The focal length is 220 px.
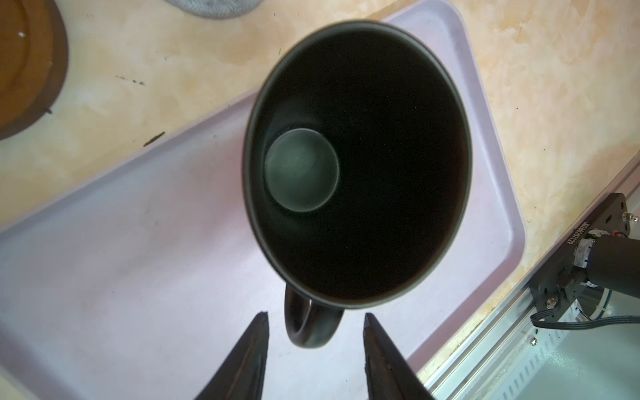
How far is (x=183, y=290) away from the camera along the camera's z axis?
0.504 feet

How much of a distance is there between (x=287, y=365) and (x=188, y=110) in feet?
0.64

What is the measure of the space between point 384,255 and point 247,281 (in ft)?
0.36

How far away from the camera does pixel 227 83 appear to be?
153 mm

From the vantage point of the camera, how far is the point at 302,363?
18.7 centimetres

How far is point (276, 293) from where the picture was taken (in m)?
0.17

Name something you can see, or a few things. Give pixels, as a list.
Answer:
- black cup (357, 162)

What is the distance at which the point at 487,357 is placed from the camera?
0.27 m

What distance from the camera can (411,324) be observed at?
0.22 m

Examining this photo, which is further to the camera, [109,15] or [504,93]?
[504,93]

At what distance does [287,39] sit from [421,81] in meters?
0.12

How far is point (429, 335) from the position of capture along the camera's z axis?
8.99 inches

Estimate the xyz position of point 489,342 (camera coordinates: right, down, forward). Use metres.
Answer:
(0.206, 0.162, 0.265)

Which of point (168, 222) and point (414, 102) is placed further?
point (168, 222)

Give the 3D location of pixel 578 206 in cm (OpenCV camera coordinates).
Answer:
(35.0, 1.4, 29.8)

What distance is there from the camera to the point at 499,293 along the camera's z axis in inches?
10.30

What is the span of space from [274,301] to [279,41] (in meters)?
0.18

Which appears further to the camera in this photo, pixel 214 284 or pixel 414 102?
pixel 214 284
